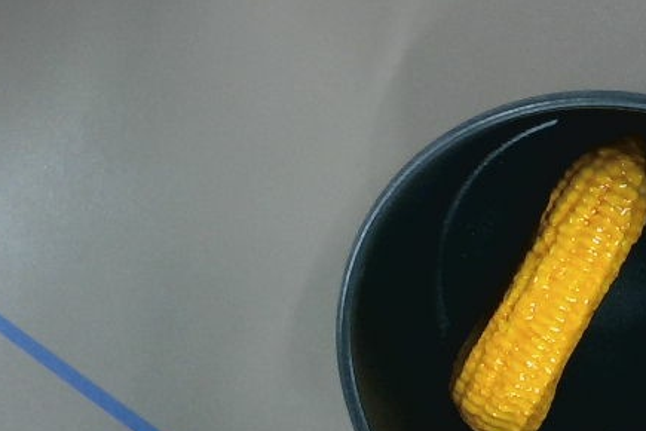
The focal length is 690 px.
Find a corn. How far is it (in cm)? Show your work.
Location: (599, 205)
Opposite edges: (520, 267), (596, 307)
Span in pixels = √((596 − 520)² + (307 − 267)²) = 86 px
Actual span ≈ 3.1 cm
Distance from the camera = focal length × actual span ÷ span in pixels = 690 × 3.1 ÷ 86 = 24.9 cm
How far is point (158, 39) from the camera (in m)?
0.349
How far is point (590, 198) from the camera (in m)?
0.250
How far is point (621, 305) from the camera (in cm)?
28.6
